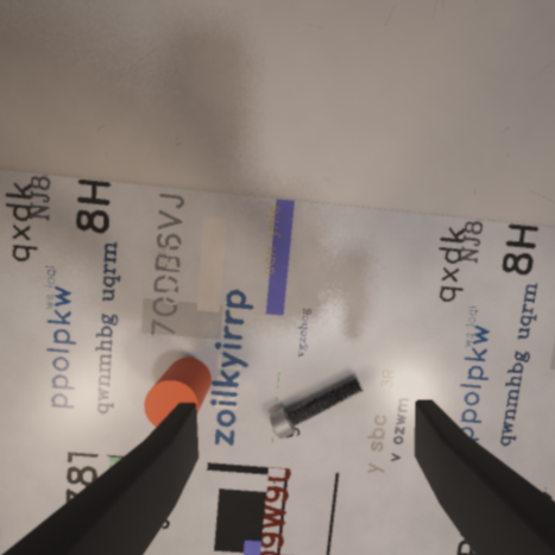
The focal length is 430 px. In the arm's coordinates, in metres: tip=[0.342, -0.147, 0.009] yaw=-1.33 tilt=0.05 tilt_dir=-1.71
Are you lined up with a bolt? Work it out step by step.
Bolt: at (310, 408)
Spot straight below the gripper: (296, 347)
Error right in the image ≈ 0.008 m
Error up in the image ≈ -0.032 m
Image right, in the arm's axes = (cos(yaw), sin(yaw)) = (cos(-1.33), sin(-1.33)) = (0.238, -0.971)
Image up, in the arm's axes = (-sin(yaw), cos(yaw)) = (0.971, 0.238)
Move = error right × image right + error up × image up = 0.008 × (0.238, -0.971) + (-0.032) × (0.971, 0.238) = (-0.029, -0.015) m
New position = tip + move = (0.342, -0.147) + (-0.029, -0.015) = (0.313, -0.162) m
Distance to move = √((-0.029)² + (-0.015)²) = 0.033 m
Lined up (within 0.02 m)? 0.033 ≥ 0.02, so no
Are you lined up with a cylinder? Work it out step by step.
Cylinder: at (177, 389)
Spot straight below the gripper: (296, 347)
Error right in the image ≈ -0.059 m
Error up in the image ≈ -0.009 m
Image right, in the arm's axes = (cos(yaw), sin(yaw)) = (cos(-1.33), sin(-1.33)) = (0.238, -0.971)
Image up, in the arm's axes = (-sin(yaw), cos(yaw)) = (0.971, 0.238)
Move = error right × image right + error up × image up = -0.059 × (0.238, -0.971) + (-0.009) × (0.971, 0.238) = (-0.023, 0.055) m
New position = tip + move = (0.342, -0.147) + (-0.023, 0.055) = (0.319, -0.092) m
Distance to move = √((-0.023)² + 0.055²) = 0.060 m
Lined up (within 0.02 m)? 0.060 ≥ 0.02, so no
